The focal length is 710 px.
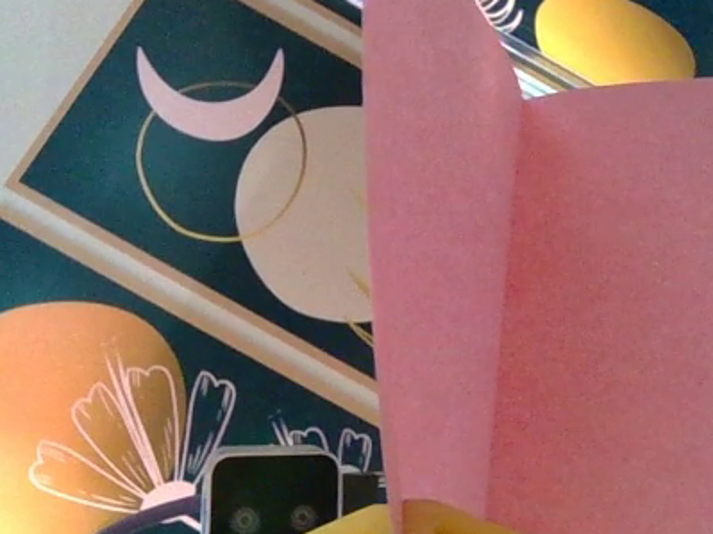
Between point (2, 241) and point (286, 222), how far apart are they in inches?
12.07

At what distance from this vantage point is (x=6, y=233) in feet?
2.556

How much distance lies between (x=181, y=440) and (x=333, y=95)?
0.425 metres

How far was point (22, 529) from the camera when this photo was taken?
736mm

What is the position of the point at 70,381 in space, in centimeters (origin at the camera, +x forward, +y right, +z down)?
(75.6, -30.2, 12.1)

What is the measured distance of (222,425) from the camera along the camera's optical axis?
2.489 feet

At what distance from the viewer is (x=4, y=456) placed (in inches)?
29.23

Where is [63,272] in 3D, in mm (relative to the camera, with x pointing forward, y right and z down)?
(775, -316, 6)

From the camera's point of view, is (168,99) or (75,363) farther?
(168,99)

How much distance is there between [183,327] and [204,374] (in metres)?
0.056

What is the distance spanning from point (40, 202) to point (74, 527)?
35.0 centimetres

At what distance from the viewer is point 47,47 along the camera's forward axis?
822 millimetres

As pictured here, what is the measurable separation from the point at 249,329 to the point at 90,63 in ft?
1.172

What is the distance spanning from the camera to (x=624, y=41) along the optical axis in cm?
72.0

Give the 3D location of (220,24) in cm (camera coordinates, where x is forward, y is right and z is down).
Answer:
(83.9, -15.8, -28.5)

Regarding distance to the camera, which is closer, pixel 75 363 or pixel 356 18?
pixel 75 363

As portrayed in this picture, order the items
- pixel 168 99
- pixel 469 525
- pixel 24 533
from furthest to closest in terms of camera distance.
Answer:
1. pixel 168 99
2. pixel 24 533
3. pixel 469 525

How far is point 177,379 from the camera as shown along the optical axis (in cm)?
76.3

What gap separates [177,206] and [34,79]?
8.67 inches

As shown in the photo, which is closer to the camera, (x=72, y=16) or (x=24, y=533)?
(x=24, y=533)

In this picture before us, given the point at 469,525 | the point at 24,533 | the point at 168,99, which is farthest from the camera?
the point at 168,99

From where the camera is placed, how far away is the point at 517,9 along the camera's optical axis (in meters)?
0.768

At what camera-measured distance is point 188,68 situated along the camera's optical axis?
827 mm
